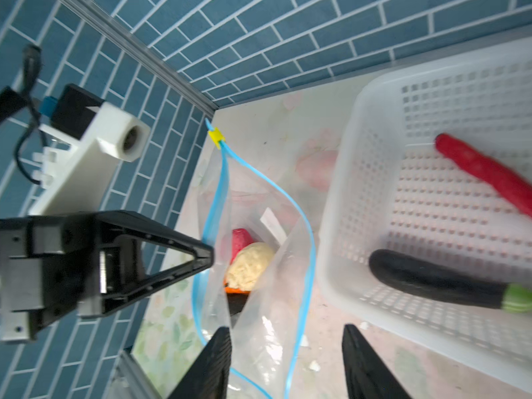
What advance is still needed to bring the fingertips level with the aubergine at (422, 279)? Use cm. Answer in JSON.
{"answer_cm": 13}
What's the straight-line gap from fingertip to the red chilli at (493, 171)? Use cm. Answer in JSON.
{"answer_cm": 30}
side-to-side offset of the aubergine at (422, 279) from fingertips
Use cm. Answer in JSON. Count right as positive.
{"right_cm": 16}
